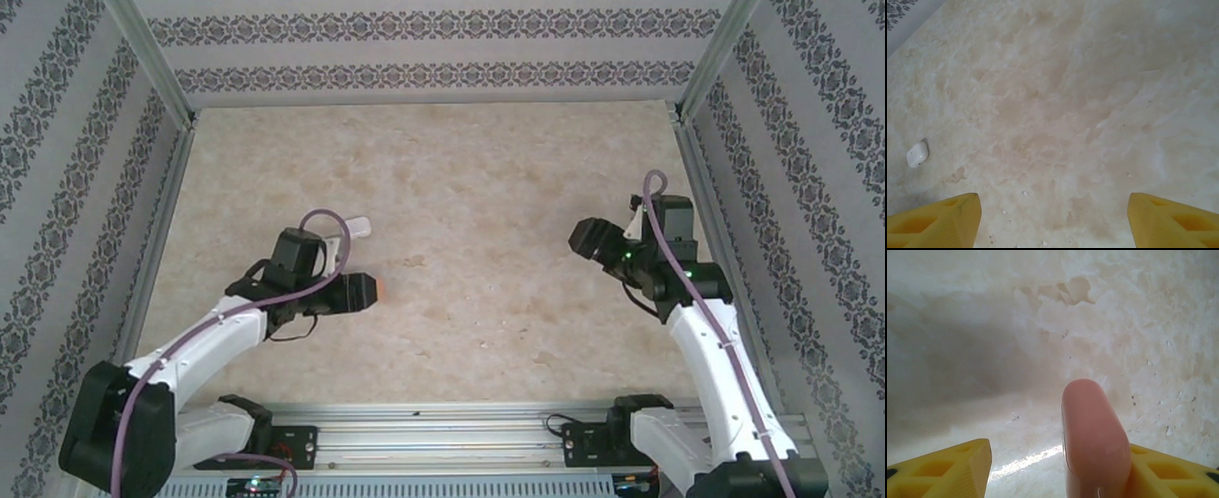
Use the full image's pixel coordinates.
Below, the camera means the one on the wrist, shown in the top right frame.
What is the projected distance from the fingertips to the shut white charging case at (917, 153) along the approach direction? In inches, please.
About 11.7 inches
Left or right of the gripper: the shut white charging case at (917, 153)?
Left
